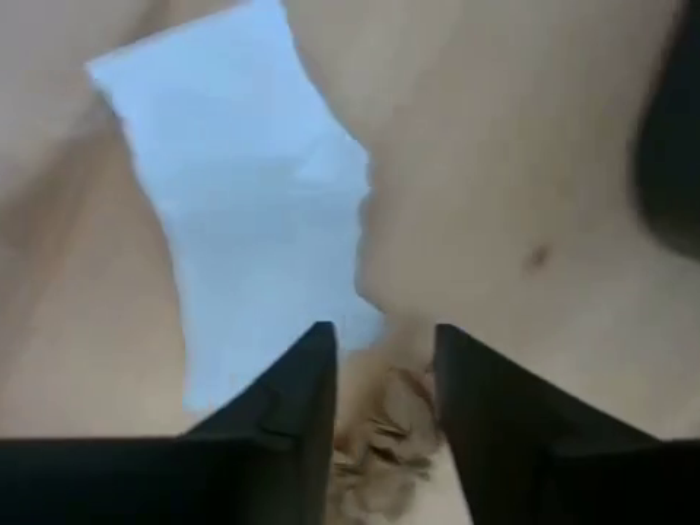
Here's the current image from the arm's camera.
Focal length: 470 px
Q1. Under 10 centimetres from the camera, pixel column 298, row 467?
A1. Yes

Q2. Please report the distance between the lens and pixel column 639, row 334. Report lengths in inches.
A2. Around 8 inches

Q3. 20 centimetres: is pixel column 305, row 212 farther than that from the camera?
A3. No

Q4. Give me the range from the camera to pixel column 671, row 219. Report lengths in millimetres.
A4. Around 175 millimetres

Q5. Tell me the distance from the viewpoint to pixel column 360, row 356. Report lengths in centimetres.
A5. Around 16 centimetres

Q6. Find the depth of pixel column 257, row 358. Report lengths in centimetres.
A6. Around 15 centimetres

